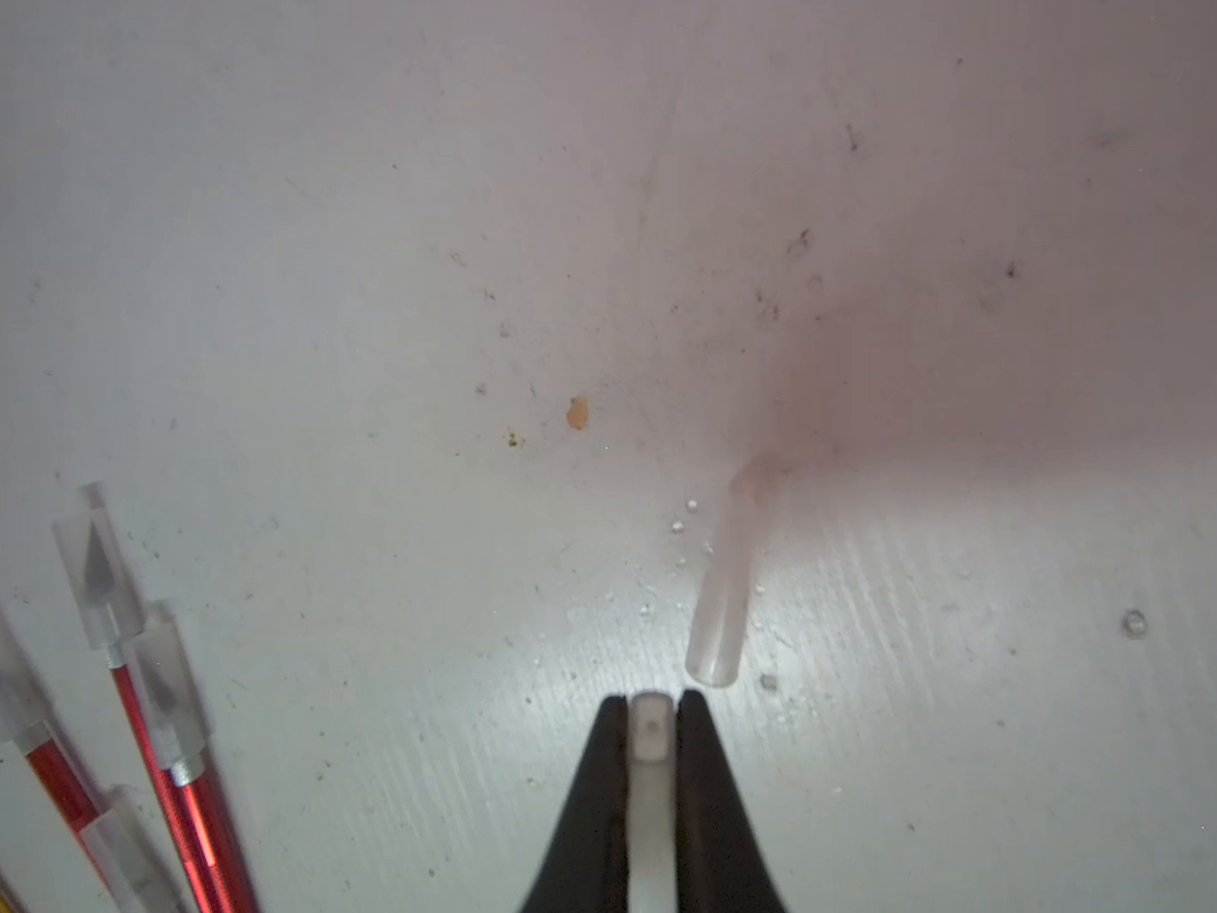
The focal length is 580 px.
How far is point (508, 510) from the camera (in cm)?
15.4
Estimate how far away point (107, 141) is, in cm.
16.9
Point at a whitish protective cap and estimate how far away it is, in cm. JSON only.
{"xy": [110, 609], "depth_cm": 18.7}
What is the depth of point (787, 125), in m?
0.124
